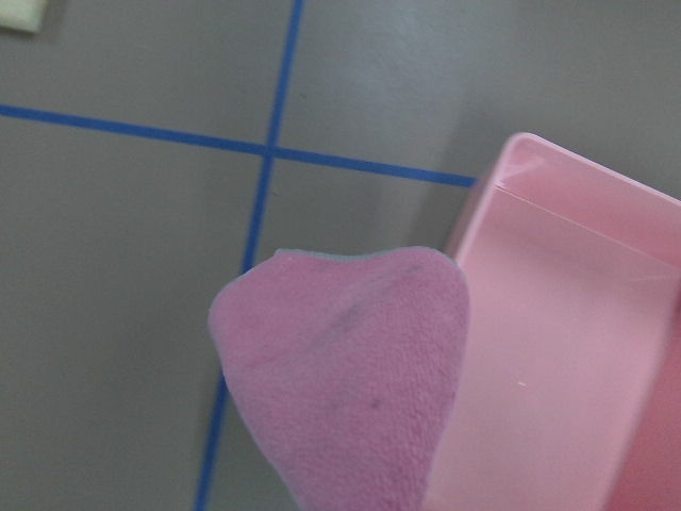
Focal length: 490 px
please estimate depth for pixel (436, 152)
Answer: 0.456 meters
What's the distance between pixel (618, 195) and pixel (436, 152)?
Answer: 0.155 meters
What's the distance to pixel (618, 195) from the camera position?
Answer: 0.388 meters
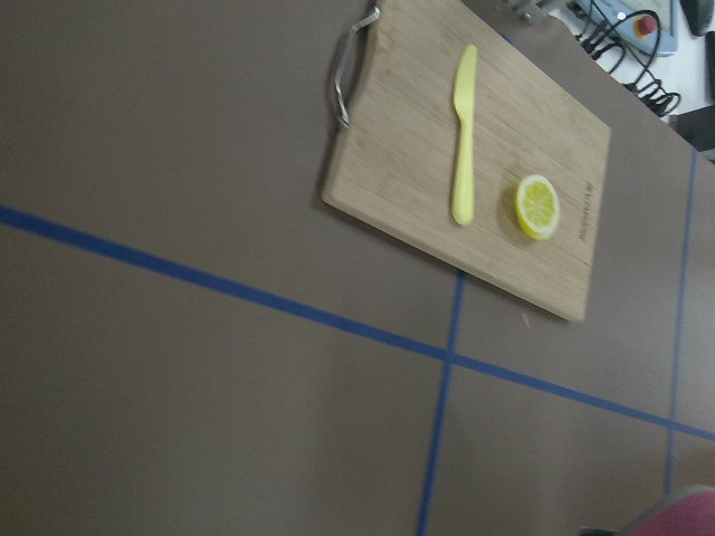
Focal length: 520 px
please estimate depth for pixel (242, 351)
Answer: 0.377 meters
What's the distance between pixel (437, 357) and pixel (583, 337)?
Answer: 0.216 meters
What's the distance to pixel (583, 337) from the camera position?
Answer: 0.588 meters
